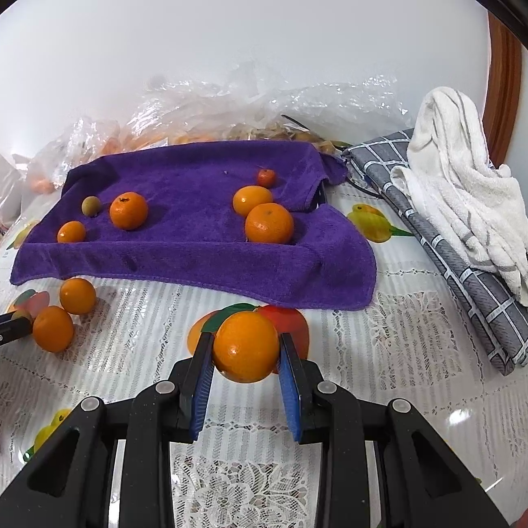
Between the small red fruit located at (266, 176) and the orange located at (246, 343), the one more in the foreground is the orange.
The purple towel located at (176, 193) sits 0.284 m from the camera.
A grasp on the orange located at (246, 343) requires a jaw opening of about 0.028 m.
